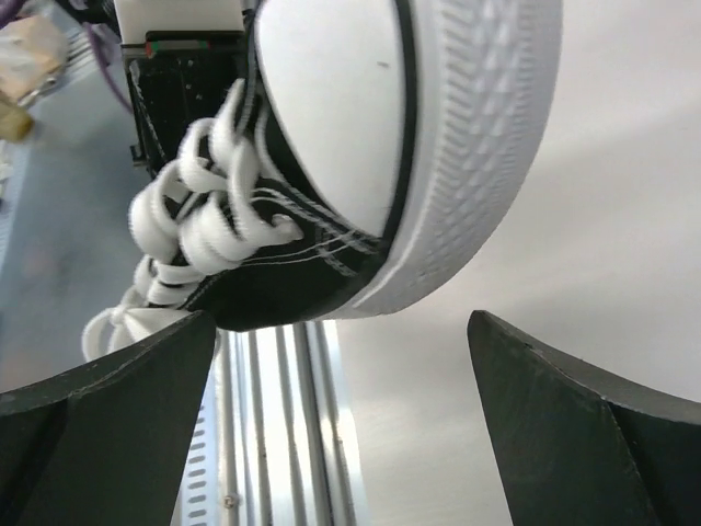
Question: Are the camera and the surface at (x=645, y=279) separated by more than 10 centimeters? Write 1 for yes and 0 for no.
Answer: 1

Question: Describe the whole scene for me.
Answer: A black and white sneaker with curly white laces is seen close up, with two dark gripper jaws at the bottom corners of the view. Behind it are a pale, smooth surface, some shiny ribbed metal strips and a grey area. A few blurry items are at the upper left.

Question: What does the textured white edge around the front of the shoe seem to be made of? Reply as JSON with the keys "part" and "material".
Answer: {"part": "textured white edge of the shoe", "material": "rubber"}

Question: Tell me the distance from the viewpoint to the white toe cap located at (x=351, y=122).
Answer: ~9.6 centimeters

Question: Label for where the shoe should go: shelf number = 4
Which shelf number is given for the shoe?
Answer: The shoe should go on shelf number 4.

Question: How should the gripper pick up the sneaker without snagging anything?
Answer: Grip it firmly by its sides and keep the jaws clear of the loose, curly laces.

Question: Roughly how far is the white toe cap located at (x=351, y=122) from the surface at (x=674, y=151) in the actual scene?
Answer: ~33.8 centimeters

